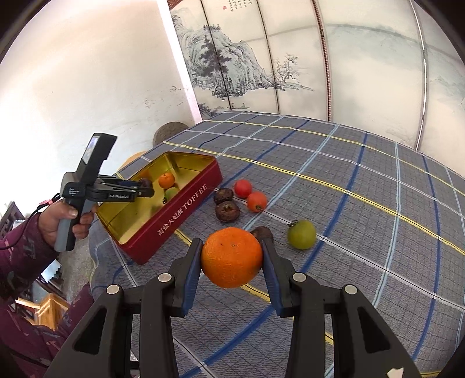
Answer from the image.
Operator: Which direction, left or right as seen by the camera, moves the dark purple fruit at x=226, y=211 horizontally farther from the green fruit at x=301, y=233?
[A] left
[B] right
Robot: A
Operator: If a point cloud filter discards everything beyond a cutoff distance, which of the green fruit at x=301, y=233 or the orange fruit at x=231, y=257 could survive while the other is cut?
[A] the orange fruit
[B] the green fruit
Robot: A
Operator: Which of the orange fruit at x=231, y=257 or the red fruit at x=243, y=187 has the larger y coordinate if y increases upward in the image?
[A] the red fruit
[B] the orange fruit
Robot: A
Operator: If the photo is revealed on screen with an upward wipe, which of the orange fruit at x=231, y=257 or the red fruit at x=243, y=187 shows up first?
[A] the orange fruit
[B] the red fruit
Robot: A
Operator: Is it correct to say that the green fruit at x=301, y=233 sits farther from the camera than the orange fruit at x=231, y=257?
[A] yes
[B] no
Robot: A
